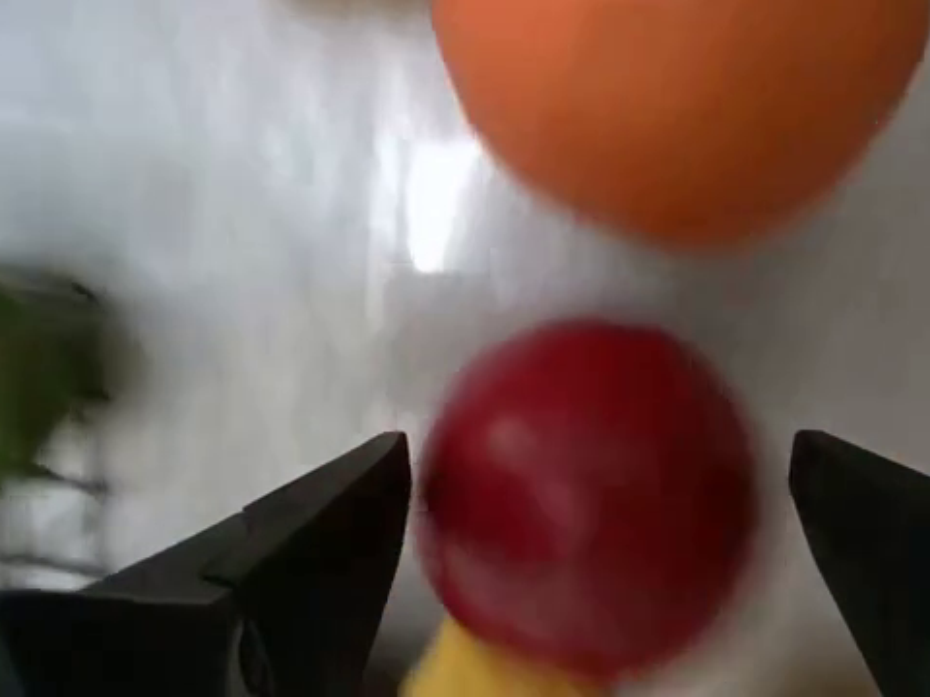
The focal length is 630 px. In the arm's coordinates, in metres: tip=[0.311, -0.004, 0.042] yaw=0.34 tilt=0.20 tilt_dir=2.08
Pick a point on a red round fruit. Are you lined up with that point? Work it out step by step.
Red round fruit: pixel (584, 492)
Going straight down, the gripper lands at: (600, 464)
Error right in the image ≈ -0.003 m
Error up in the image ≈ -0.003 m
Image right, in the arm's axes = (cos(yaw), sin(yaw)) = (cos(0.34), sin(0.34)) = (0.943, 0.333)
Image up, in the arm's axes = (-sin(yaw), cos(yaw)) = (-0.333, 0.943)
Move = error right × image right + error up × image up = -0.003 × (0.943, 0.333) + (-0.003) × (-0.333, 0.943) = (-0.002, -0.004) m
Goal = tip + move = (0.311, -0.004) + (-0.002, -0.004) = (0.309, -0.008) m
Distance to move = √((-0.002)² + (-0.004)²) = 0.004 m
Lined up (within 0.02 m)? 0.004 < 0.02, so yes
